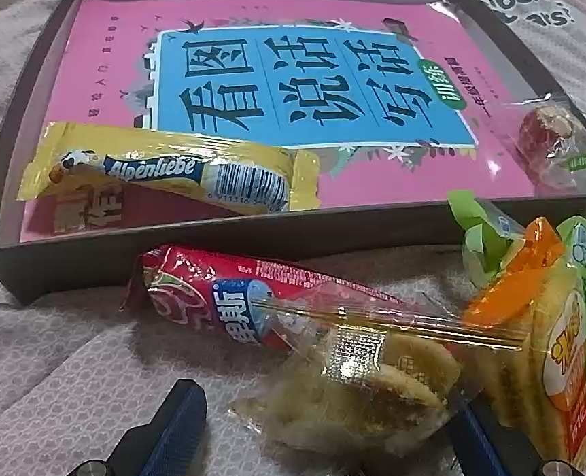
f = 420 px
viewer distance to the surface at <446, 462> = 12 centimetres
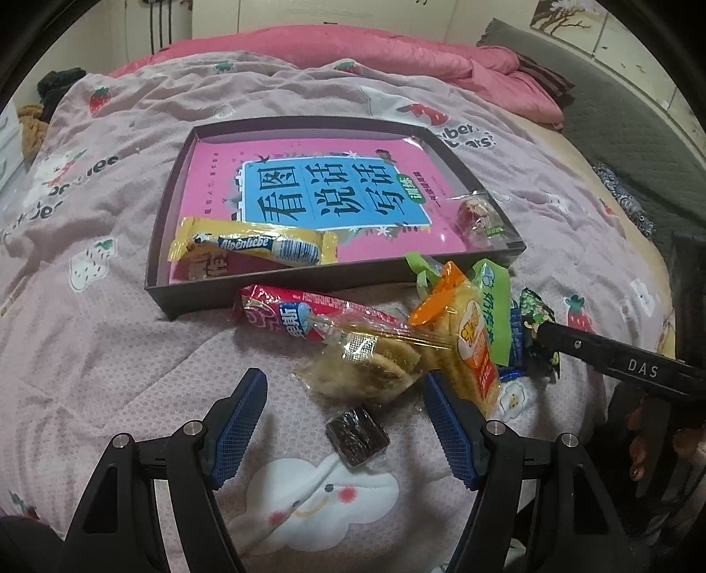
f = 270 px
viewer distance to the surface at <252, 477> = 12 centimetres
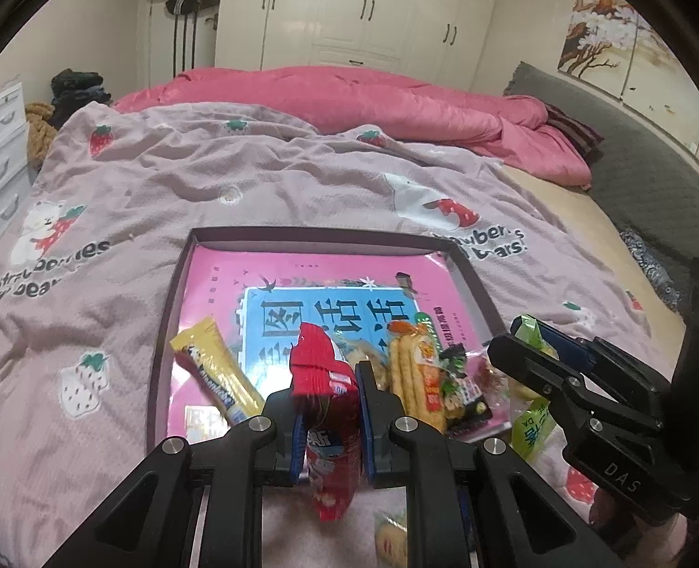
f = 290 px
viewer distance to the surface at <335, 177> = 40 centimetres
